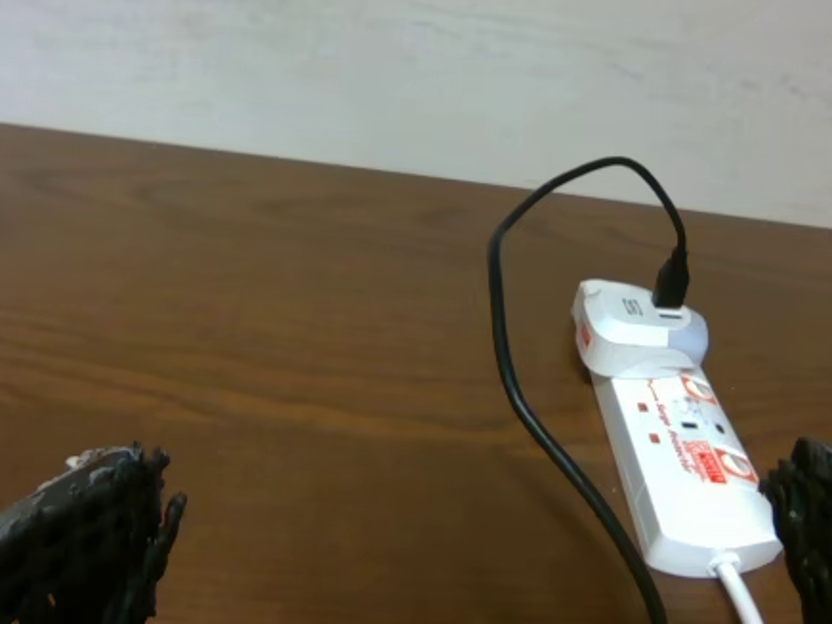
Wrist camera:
Sliding the strip at 682,453 over to the white adapter at 640,325 would move it in the image in this vertical direction: up.
In the image, the sideways direction away from the strip at 682,453 for the gripper is left.
In the image, the sideways direction away from the white adapter at 640,325 for the gripper is left.
